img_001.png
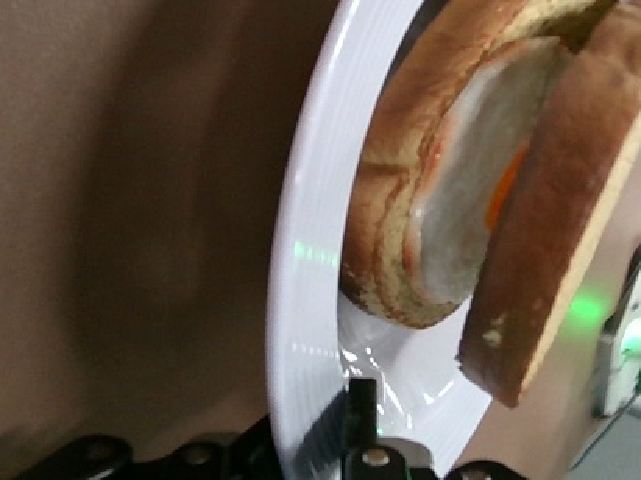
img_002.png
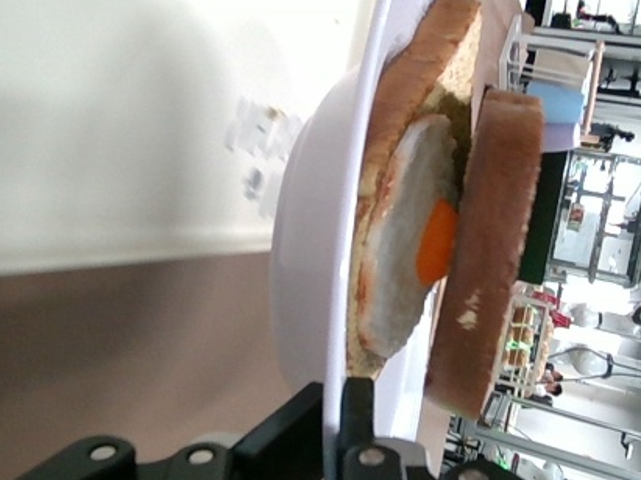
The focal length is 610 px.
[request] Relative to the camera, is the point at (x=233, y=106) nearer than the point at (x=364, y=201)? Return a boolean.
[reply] false
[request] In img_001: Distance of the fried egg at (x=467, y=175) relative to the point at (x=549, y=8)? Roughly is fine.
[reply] 2 in
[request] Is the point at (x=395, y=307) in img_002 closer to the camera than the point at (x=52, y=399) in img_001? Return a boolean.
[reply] false
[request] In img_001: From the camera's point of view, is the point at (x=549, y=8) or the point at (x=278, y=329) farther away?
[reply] the point at (x=549, y=8)
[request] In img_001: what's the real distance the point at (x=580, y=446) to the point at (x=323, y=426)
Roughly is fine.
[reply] 27 in
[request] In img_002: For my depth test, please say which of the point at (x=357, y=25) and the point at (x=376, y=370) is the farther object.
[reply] the point at (x=357, y=25)
